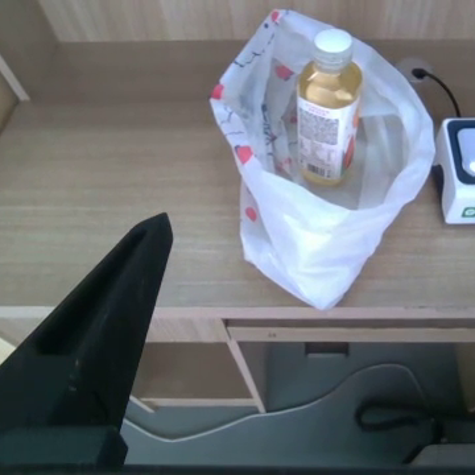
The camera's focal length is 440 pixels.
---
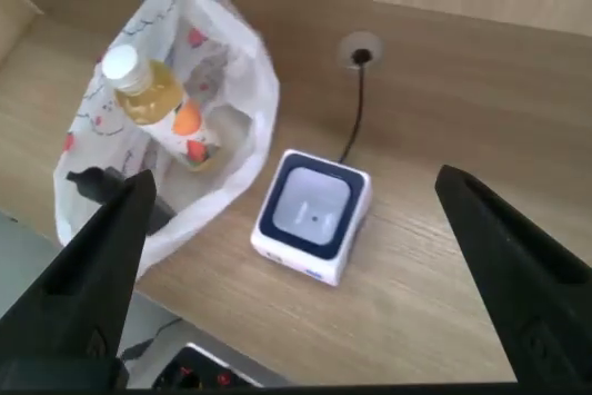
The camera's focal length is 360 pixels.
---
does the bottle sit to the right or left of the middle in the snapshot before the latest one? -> right
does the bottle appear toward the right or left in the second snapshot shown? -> left
